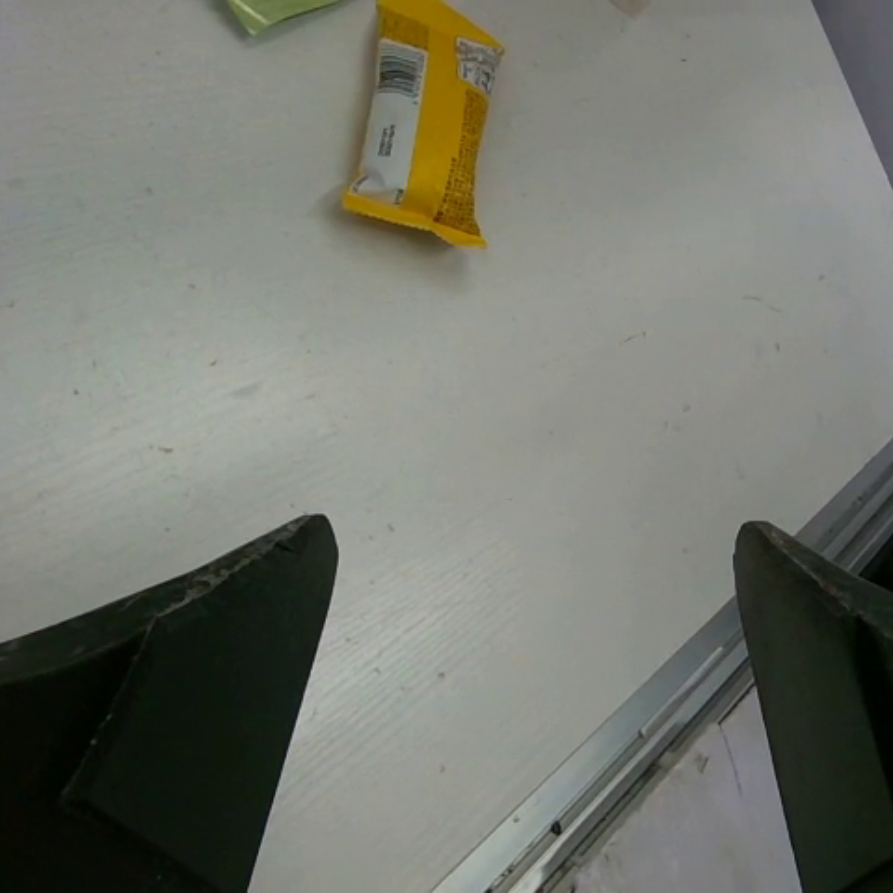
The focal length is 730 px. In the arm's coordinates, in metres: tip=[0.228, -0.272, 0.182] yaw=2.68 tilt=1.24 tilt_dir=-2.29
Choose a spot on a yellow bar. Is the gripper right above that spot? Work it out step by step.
Yellow bar: pixel (425, 121)
Going straight down, the gripper lands at: (290, 590)
Offset right in the picture ≈ 0.027 m
Offset up in the picture ≈ 0.203 m
Picture right, in the arm's axes = (cos(yaw), sin(yaw)) = (cos(2.68), sin(2.68)) = (-0.895, 0.445)
Picture up, in the arm's axes = (-sin(yaw), cos(yaw)) = (-0.445, -0.895)
Move = offset right × picture right + offset up × picture up = 0.027 × (-0.895, 0.445) + 0.203 × (-0.445, -0.895) = (-0.115, -0.170) m
Target = tip + move = (0.228, -0.272) + (-0.115, -0.170) = (0.113, -0.442) m
Length of the move = √((-0.115)² + (-0.170)²) = 0.205 m
Lined up (within 0.02 m)? 0.205 ≥ 0.02, so no
